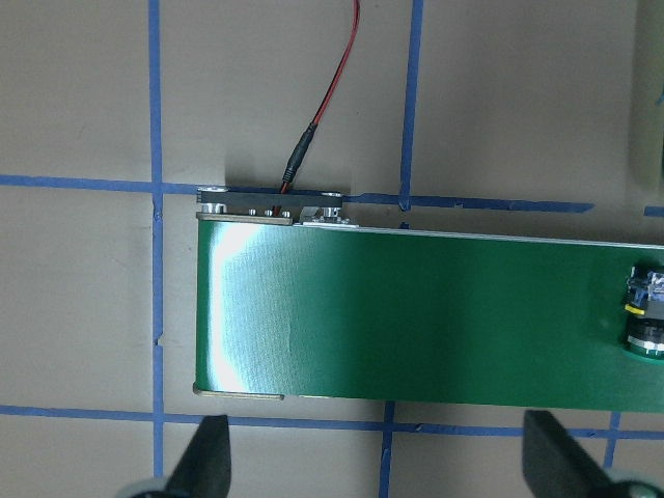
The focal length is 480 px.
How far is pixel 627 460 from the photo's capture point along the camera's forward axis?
515 millimetres

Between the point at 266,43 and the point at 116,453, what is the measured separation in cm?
44.4

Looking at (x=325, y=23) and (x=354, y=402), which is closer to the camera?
(x=325, y=23)

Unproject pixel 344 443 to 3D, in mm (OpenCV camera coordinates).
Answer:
(11, 203, 508)

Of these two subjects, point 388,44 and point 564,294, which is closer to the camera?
point 564,294

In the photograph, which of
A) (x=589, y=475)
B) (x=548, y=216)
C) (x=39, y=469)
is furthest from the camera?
(x=39, y=469)

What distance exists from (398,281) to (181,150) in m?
0.239

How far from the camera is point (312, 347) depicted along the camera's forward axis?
0.417 m

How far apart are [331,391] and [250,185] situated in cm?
20.7

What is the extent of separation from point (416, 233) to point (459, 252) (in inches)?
1.56

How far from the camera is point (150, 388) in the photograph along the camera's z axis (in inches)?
19.52

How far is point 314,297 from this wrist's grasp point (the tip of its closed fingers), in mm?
252

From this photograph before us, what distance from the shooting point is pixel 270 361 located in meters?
0.418

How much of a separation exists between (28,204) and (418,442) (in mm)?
459

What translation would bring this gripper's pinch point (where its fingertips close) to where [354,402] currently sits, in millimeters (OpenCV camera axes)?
(8, 100, 341)

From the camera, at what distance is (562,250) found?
407 mm

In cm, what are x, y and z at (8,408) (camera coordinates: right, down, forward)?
(-33.9, 16.4, 49.8)

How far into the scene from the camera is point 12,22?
0.436 meters

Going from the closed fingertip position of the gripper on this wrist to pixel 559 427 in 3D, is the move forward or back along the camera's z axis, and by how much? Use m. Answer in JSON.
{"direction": "back", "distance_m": 0.030}

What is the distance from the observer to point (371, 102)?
45.2cm

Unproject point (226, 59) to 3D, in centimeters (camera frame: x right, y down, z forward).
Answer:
(-10.0, -17.7, 44.4)

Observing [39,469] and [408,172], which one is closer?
[408,172]

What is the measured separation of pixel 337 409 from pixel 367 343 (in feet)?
0.402

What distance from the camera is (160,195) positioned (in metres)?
0.464

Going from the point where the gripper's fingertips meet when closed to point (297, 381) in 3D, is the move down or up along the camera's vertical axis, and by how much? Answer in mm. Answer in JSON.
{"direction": "down", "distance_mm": 57}

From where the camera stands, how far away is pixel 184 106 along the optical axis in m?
0.451

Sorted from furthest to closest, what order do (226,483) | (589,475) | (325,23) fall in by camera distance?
1. (325,23)
2. (226,483)
3. (589,475)
